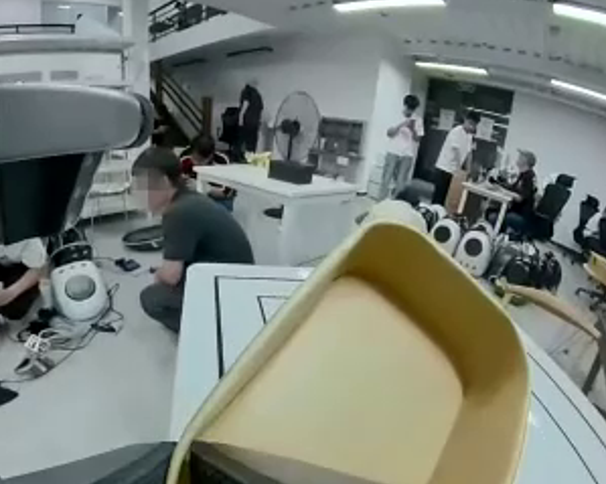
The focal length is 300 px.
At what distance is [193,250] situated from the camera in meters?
1.12

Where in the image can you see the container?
(392, 369)

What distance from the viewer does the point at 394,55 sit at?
538.2cm

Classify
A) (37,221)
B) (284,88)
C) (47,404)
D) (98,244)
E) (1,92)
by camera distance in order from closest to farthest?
(1,92) → (37,221) → (47,404) → (98,244) → (284,88)

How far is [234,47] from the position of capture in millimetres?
5891

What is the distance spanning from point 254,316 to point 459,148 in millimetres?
4652

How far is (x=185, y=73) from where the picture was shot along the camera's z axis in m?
6.60

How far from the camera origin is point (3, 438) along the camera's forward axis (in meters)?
0.62

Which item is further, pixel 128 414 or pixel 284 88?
pixel 284 88

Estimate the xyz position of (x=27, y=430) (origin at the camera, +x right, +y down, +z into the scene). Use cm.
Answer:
(-99.0, 71.7, 69.4)

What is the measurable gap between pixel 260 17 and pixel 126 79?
8.730 ft

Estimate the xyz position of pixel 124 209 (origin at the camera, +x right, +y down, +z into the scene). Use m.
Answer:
(-1.782, -0.385, 2.779)

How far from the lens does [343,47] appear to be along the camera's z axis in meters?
5.28

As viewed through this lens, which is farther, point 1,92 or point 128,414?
point 128,414

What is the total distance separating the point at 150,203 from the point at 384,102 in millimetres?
5374

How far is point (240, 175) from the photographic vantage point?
5.559ft

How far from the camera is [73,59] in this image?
5.78 metres

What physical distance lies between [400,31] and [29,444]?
21.576 feet
